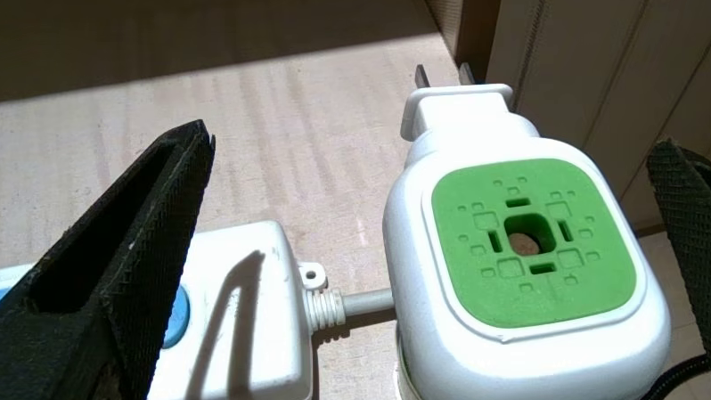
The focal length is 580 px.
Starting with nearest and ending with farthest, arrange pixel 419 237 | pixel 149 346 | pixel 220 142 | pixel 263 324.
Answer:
pixel 149 346 < pixel 419 237 < pixel 263 324 < pixel 220 142

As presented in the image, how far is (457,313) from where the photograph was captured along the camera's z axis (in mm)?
105

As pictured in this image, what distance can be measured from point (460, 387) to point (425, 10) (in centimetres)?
22.6

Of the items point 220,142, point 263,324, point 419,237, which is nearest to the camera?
point 419,237

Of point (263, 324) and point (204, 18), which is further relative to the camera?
point (204, 18)

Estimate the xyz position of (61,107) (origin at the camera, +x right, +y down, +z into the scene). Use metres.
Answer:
(-0.129, -0.041, 0.257)

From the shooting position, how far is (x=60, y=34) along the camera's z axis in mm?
285

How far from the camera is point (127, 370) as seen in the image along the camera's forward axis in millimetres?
83

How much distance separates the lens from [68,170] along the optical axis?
0.24 metres

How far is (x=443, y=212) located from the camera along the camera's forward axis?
0.381ft

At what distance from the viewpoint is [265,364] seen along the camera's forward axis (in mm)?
161

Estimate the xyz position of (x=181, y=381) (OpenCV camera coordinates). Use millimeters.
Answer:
(-46, 49, 159)

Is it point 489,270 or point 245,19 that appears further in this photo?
point 245,19

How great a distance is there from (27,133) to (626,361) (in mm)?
246

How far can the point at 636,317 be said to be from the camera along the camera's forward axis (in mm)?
104

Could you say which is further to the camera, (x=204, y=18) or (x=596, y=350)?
(x=204, y=18)

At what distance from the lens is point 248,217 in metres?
0.22

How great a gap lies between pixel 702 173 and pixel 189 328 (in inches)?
5.28

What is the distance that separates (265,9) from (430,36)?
0.281 feet

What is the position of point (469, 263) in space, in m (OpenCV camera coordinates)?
(0.022, 0.012, 0.110)

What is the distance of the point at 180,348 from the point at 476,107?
0.340ft

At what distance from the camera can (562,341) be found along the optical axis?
10.2 cm

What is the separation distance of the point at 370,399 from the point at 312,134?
111 mm
